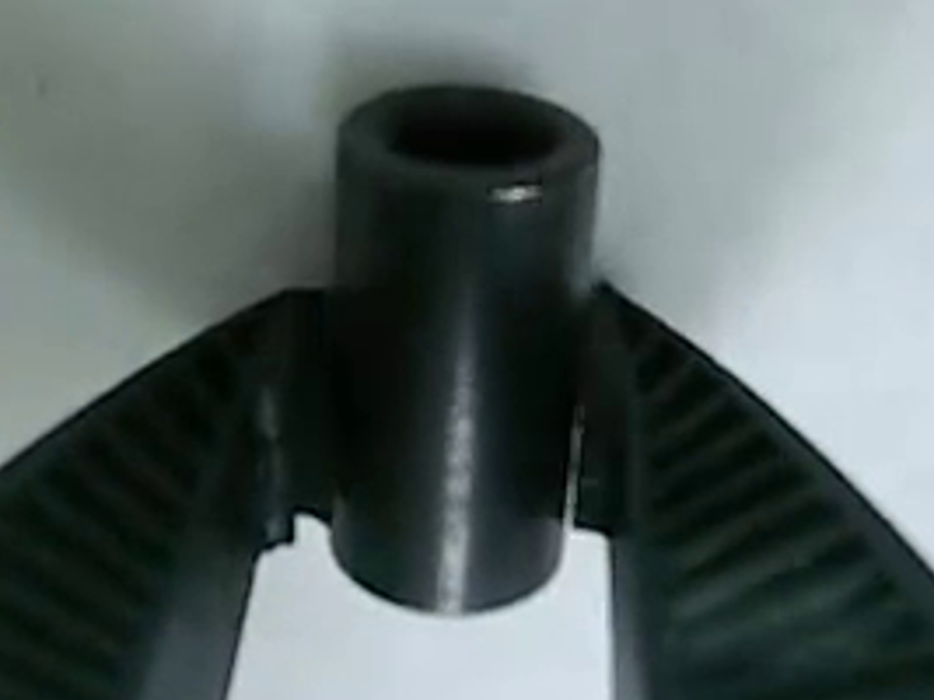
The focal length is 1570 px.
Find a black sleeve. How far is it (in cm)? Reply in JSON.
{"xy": [463, 225], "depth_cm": 11.8}
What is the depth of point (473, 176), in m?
0.118
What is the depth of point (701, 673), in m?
0.090
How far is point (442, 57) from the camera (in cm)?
13.8
